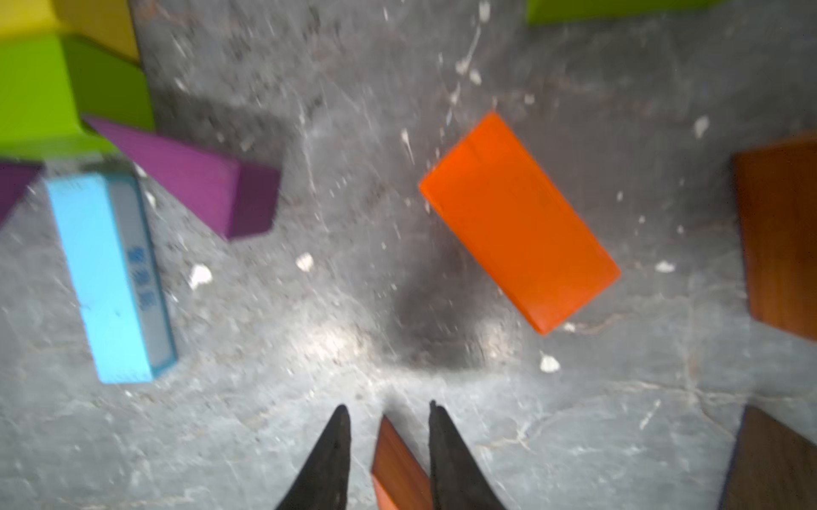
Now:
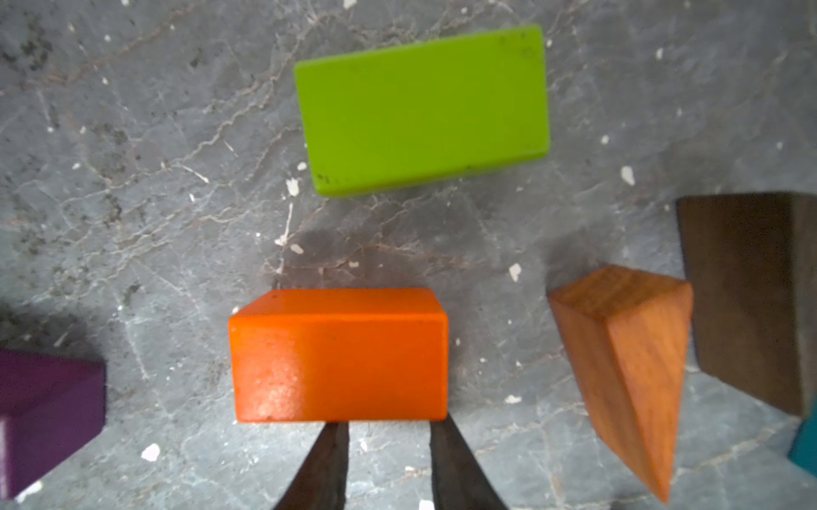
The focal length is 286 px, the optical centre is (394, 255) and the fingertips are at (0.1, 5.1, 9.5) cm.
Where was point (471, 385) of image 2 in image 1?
[623, 244]
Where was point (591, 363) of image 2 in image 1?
[789, 217]
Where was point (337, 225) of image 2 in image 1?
[521, 55]
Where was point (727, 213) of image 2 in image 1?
out of view
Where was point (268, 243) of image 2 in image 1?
[449, 69]
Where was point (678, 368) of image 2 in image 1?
out of view
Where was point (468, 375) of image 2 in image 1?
[623, 233]
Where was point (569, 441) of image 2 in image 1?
[718, 322]
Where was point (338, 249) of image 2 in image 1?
[516, 82]
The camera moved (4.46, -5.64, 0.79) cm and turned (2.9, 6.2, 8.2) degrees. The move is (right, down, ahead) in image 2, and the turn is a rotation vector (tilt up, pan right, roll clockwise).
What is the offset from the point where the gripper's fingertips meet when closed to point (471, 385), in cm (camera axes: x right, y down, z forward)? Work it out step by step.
In image 1: (623, 244)
Lens distortion: small
With the camera's turn undone = (623, 244) rotated by (-2.9, -6.2, -8.2) degrees = (573, 231)
Disparity in y = 231 - 385 = -154 px
Pixels from centre = 231 - 255 = -24 px
Depth = (focal length × move down - pixels from centre × move ahead) / disparity = (286 × (-5.64) - (-24) × 0.79) / (-154) = (-1613.04 - (-18.96)) / (-154) = -1594.08 / (-154) = 10.4 cm
Right of the camera ≈ 2.8 cm
Down from the camera ≈ 4.4 cm
From the fingertips = (right, down, depth) - fingertips = (2.8, 4.4, 10.4) - (0.1, 5.1, 9.5) = (2.7, -0.7, 0.9) cm
Between the fingers? maybe
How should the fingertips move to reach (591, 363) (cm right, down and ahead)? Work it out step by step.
In image 1: (789, 217)
Lens distortion: small
With the camera's turn undone = (789, 217) rotated by (-2.9, -6.2, -8.2) degrees = (701, 189)
Disparity in y = 189 - 363 = -174 px
Pixels from centre = 189 - 255 = -66 px
Depth = (focal length × move down - pixels from centre × move ahead) / disparity = (286 × (-5.64) - (-66) × 0.79) / (-174) = (-1613.04 - (-52.14)) / (-174) = -1560.9 / (-174) = 9.0 cm
Right of the camera ≈ 6.2 cm
Down from the camera ≈ 3.2 cm
From the fingertips = (right, down, depth) - fingertips = (6.2, 3.2, 9.0) - (0.1, 5.1, 9.5) = (6.1, -1.9, -0.5) cm
Between the fingers? no
